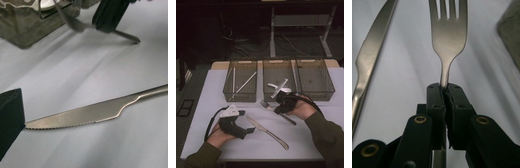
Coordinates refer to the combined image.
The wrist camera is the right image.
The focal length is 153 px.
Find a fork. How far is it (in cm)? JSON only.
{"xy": [447, 31], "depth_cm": 9.4}
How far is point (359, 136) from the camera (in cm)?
14.8
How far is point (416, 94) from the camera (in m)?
0.15
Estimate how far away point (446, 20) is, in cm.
9.4
